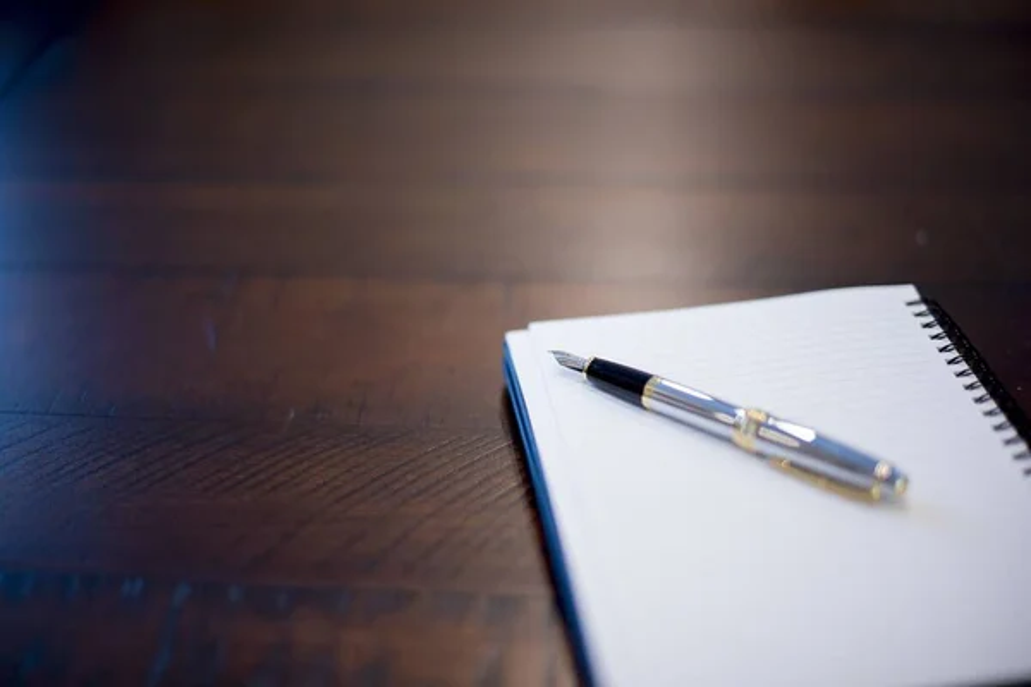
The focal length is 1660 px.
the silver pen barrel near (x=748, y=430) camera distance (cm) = 58.2
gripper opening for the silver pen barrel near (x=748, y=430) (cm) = 1.4
